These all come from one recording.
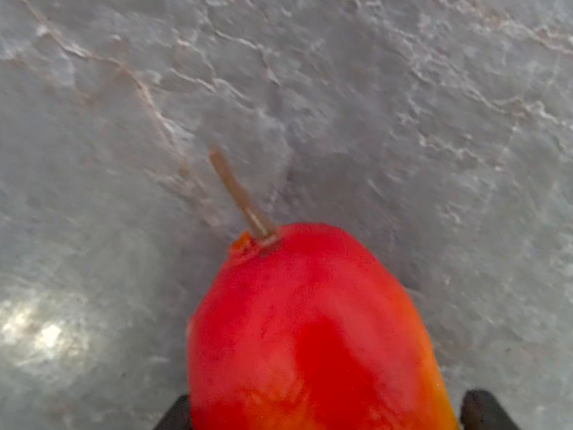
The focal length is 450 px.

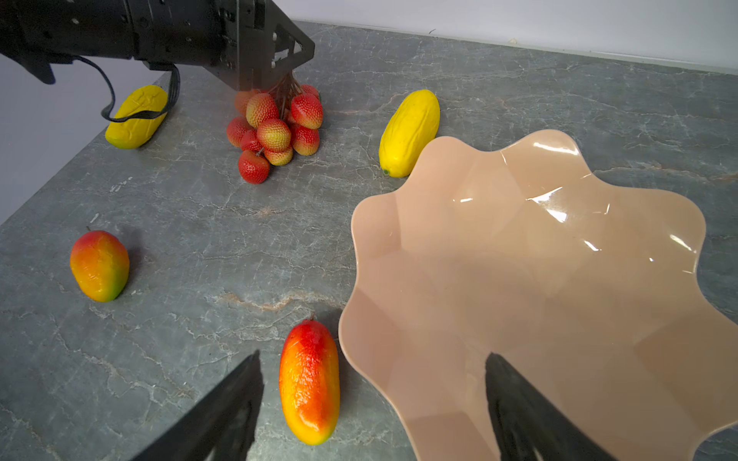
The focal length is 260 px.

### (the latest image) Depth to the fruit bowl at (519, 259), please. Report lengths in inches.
9.3

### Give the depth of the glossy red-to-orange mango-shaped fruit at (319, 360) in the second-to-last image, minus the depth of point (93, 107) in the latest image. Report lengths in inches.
-16.6

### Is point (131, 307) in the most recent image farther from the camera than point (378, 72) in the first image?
Yes

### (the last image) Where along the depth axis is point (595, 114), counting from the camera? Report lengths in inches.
11.9

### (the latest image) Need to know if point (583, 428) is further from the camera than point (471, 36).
No

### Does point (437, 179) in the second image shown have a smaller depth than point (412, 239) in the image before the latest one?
No

